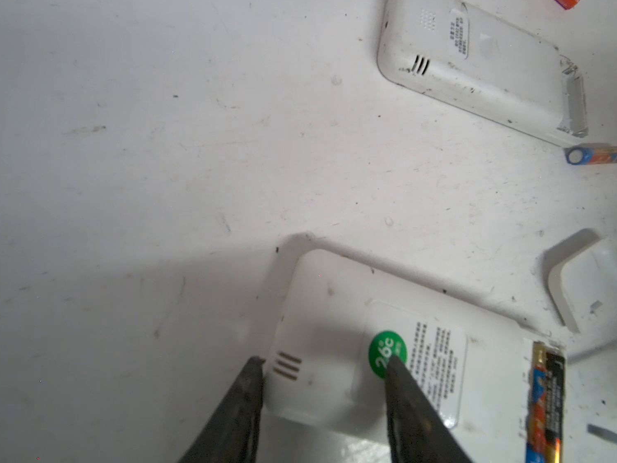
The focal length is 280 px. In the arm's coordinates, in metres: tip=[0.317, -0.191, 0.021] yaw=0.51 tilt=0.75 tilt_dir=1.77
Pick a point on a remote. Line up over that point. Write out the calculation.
Remote: at (326, 303)
Spot straight below the gripper: (320, 370)
Gap right in the picture ≈ 0.001 m
Gap up in the picture ≈ 0.020 m
Picture right, in the arm's axes = (cos(yaw), sin(yaw)) = (cos(0.51), sin(0.51)) = (0.873, 0.488)
Picture up, in the arm's axes = (-sin(yaw), cos(yaw)) = (-0.488, 0.873)
Move = gap right × picture right + gap up × picture up = 0.001 × (0.873, 0.488) + 0.020 × (-0.488, 0.873) = (-0.009, 0.018) m
New position = tip + move = (0.317, -0.191) + (-0.009, 0.018) = (0.308, -0.173) m
Distance to move = √((-0.009)² + 0.018²) = 0.02012 m
Already lined up (within 0.02 m)? 0.02012 ≥ 0.02, so no
